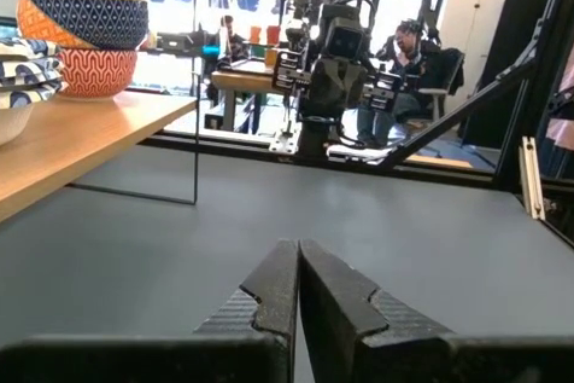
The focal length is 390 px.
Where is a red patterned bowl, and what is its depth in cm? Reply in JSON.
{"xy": [97, 71], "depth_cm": 40.7}
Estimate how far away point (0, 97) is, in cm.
21.9
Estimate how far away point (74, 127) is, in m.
0.324
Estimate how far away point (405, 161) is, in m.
0.774
